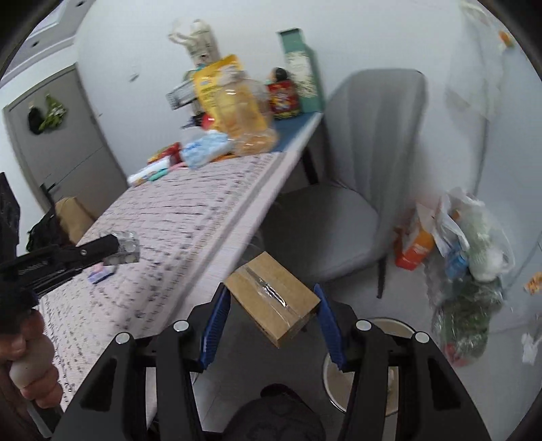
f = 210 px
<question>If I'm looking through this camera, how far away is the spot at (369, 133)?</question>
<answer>561 mm</answer>
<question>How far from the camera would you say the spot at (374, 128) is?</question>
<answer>533 mm</answer>
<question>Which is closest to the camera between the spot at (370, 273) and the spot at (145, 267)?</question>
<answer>The spot at (145, 267)</answer>
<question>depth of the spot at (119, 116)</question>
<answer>1107 mm</answer>
